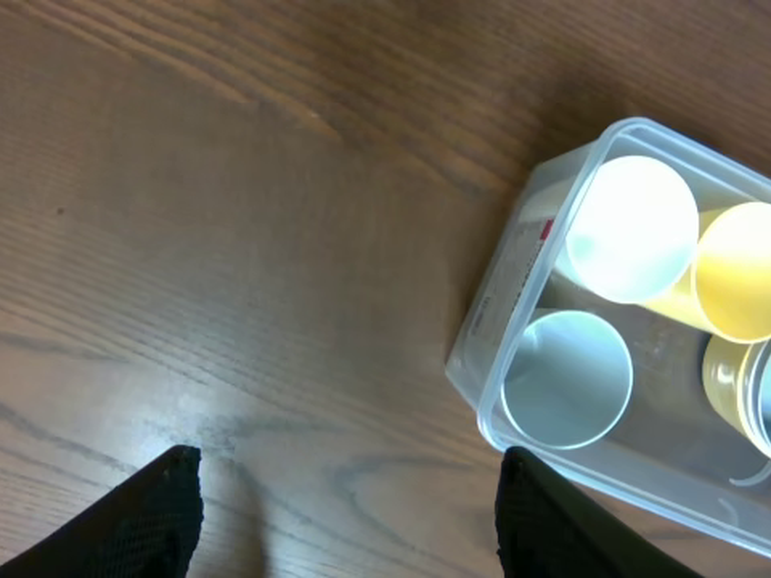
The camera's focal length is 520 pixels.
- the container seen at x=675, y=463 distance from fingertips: 41 cm
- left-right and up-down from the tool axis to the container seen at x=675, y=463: 26 cm right, 22 cm down
